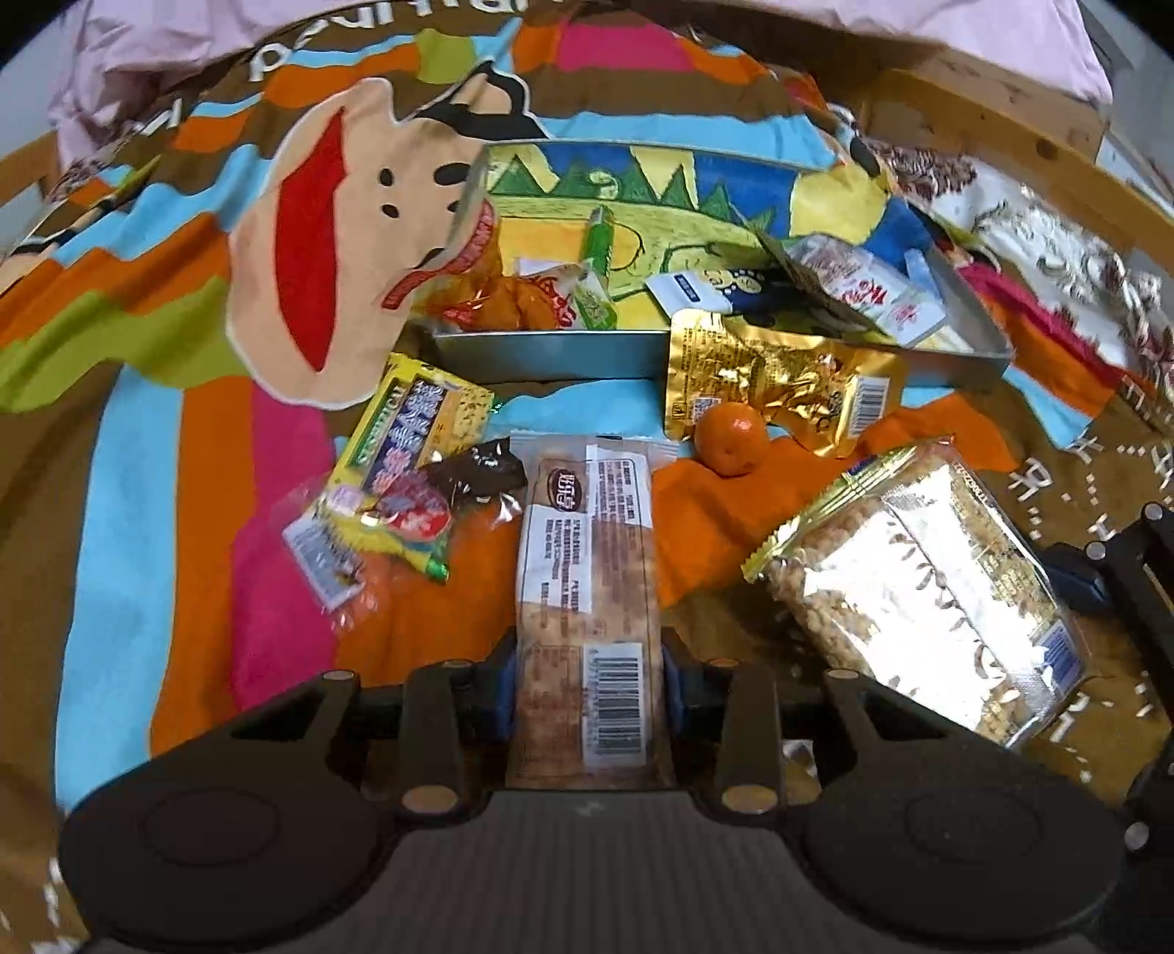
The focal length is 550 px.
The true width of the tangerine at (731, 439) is 0.035 m.
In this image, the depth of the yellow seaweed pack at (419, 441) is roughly 0.214 m.
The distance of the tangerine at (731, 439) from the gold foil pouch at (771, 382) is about 0.041 m.
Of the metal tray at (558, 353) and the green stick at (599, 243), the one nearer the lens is the metal tray.
